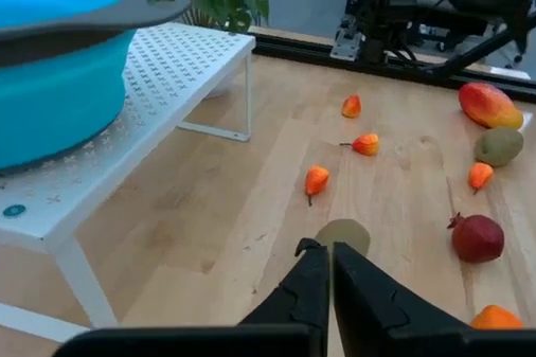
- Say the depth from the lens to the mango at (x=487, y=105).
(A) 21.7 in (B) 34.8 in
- (A) 21.7 in
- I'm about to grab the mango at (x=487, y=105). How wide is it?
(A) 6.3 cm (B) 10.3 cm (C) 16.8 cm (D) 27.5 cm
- (A) 6.3 cm
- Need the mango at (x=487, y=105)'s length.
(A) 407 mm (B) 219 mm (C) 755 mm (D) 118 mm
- (D) 118 mm
